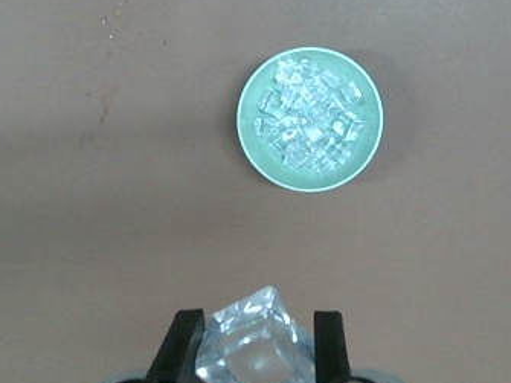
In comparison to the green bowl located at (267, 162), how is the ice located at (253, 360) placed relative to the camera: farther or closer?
closer
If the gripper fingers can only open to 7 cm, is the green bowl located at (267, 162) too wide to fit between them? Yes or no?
yes
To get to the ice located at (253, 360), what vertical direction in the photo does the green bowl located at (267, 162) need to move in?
down
